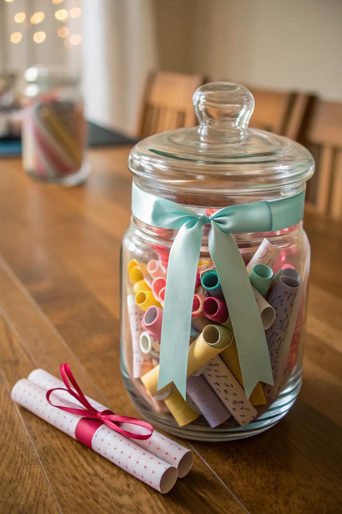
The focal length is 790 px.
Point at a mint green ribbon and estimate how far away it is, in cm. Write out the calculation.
Location: (225, 274)
Endpoints: (184, 398), (216, 211)
Size in the image = √((216 − 184)² + (398 − 211)²) = 190 px
Physical size ≈ 11.4 cm
Distance = focal length × physical size / size in the image = 790 × 11.4 / 190 = 47.4 cm
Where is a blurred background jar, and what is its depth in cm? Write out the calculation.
Location: (53, 126)
Endpoints: (46, 67), (60, 184)
Size in the image = √((60 − 46)² + (184 − 67)²) = 118 px
Physical size ≈ 15.8 cm
Distance = focal length × physical size / size in the image = 790 × 15.8 / 118 = 105.8 cm
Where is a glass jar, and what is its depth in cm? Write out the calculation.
Location: (146, 257)
Endpoints: (210, 439), (223, 85)
Size in the image = √((223 − 210)² + (439 − 85)²) = 354 px
Physical size ≈ 22.4 cm
Distance = focal length × physical size / size in the image = 790 × 22.4 / 354 = 50.0 cm
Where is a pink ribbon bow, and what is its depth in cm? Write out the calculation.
Location: (92, 411)
Endpoints: (56, 387), (148, 438)
Size in the image = √((148 − 56)² + (438 − 387)²) = 105 px
Physical size ≈ 6.8 cm
Distance = focal length × physical size / size in the image = 790 × 6.8 / 105 = 51.2 cm
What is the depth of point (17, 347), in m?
0.62
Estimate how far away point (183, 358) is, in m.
0.48
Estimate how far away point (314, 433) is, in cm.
52.9
